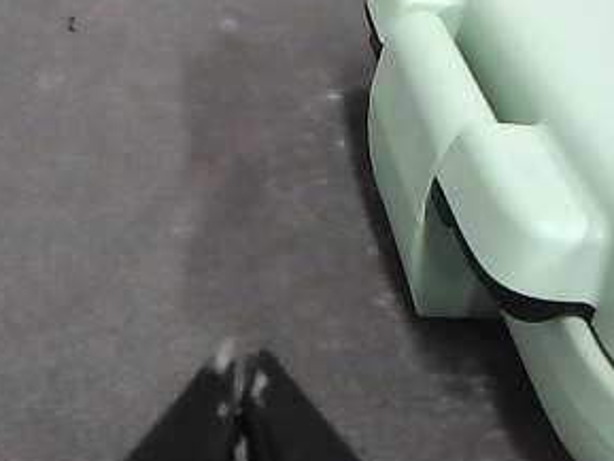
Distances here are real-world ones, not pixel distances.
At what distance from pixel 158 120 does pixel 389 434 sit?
17.2 centimetres

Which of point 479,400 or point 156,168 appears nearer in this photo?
point 479,400

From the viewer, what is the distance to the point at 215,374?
11.4 centimetres

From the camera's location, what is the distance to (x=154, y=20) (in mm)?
459

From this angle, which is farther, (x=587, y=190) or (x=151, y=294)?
(x=151, y=294)

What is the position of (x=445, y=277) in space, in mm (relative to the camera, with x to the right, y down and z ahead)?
(42, 14, 301)

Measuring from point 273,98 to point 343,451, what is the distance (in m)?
0.33

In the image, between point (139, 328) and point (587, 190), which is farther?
point (139, 328)

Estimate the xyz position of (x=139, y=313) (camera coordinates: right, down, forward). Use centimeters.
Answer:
(-5.2, 2.6, 29.7)

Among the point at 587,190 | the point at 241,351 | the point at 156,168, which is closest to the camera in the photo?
the point at 587,190

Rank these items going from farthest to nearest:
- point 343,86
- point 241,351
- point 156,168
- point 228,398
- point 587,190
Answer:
point 343,86 > point 156,168 > point 241,351 > point 587,190 > point 228,398

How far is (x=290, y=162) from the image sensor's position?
1.237ft

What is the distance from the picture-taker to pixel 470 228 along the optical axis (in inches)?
9.97

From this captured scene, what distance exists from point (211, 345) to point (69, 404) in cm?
4.7

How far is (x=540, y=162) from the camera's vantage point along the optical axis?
255 mm

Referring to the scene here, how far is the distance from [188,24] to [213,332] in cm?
21.2

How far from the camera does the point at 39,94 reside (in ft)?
1.28

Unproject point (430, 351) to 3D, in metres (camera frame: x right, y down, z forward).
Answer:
(0.038, 0.037, 0.305)

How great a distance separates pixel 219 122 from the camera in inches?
15.45

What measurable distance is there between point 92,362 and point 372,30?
0.553 feet

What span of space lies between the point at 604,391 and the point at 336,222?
13.7 centimetres

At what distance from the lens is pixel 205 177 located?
36.0cm

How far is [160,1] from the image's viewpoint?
0.48 m
